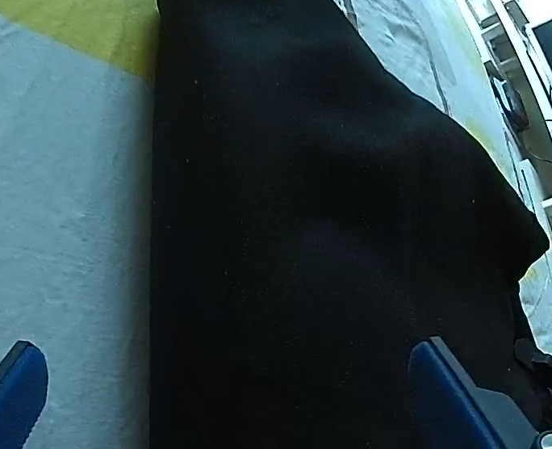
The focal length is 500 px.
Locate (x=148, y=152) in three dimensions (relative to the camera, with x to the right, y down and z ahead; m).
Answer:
(-0.047, -0.027, 0.180)

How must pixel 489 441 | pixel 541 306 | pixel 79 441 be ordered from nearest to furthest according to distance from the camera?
pixel 489 441
pixel 79 441
pixel 541 306

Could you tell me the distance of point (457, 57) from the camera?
778mm

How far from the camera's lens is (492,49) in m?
2.008

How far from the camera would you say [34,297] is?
12.8cm

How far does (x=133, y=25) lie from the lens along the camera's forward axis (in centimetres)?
19.5

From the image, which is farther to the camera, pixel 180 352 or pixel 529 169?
pixel 529 169

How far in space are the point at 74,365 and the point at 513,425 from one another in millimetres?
115

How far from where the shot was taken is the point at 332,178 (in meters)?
0.192

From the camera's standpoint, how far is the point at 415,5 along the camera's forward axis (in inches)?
25.99

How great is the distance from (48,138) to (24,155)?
12mm

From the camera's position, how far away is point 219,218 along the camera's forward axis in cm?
15.7

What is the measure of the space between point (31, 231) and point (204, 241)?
5.4cm

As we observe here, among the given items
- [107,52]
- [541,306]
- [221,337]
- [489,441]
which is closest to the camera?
[489,441]

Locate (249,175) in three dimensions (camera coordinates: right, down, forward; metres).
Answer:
(-0.009, -0.016, 0.165)

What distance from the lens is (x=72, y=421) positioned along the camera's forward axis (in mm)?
124

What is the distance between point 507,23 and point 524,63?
250 mm

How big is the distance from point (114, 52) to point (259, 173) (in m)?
0.078

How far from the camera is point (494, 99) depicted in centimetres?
93.9

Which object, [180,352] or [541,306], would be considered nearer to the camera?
[180,352]

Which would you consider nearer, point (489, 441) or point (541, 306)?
point (489, 441)

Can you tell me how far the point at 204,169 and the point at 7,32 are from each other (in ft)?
0.278

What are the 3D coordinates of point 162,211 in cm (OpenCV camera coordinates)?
(-3.7, -0.4, 16.1)
